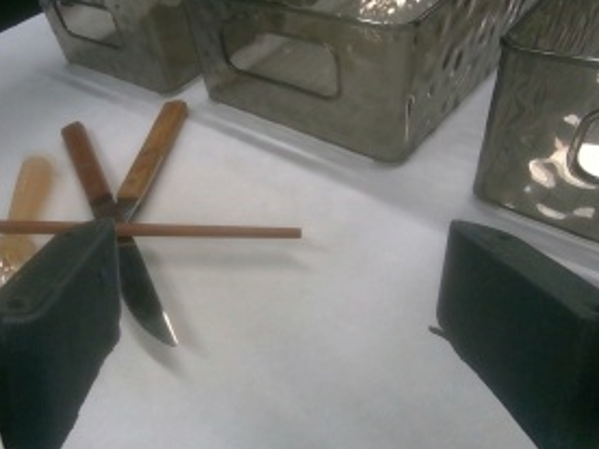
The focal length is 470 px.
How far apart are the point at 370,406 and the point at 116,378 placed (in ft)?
0.323

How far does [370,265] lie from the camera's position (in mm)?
213

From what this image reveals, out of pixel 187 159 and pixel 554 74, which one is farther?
pixel 187 159

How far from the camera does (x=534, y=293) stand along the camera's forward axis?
76mm

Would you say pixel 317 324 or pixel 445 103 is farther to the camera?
pixel 445 103

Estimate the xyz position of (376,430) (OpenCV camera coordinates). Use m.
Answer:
(0.025, 0.069, 0.165)

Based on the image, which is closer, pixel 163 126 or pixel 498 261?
pixel 498 261

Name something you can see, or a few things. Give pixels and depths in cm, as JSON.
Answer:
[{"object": "knife", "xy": [139, 291], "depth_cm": 19.7}, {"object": "amber spoon", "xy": [22, 209], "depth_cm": 24.6}]

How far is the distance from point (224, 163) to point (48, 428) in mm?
217

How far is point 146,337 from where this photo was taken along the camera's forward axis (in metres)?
0.195

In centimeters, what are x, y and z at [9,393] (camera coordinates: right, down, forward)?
(-4.0, 2.4, 6.1)

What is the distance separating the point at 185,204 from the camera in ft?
0.821

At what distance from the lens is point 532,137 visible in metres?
0.195

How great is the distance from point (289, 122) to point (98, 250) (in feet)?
0.700

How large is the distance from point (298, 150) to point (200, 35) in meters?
0.095

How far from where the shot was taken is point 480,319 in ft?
0.295

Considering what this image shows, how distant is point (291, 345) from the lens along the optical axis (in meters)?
0.189

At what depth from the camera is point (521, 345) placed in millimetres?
80
